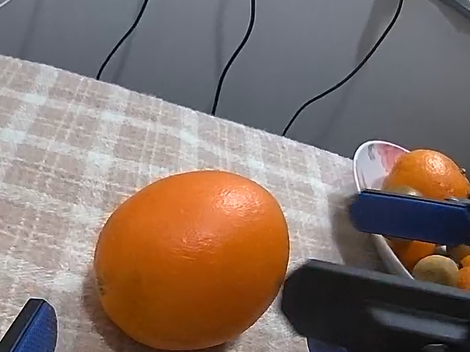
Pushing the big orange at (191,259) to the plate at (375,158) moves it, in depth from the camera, farther
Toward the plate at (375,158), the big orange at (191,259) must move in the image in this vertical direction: up.
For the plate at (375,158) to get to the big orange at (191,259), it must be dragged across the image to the left.
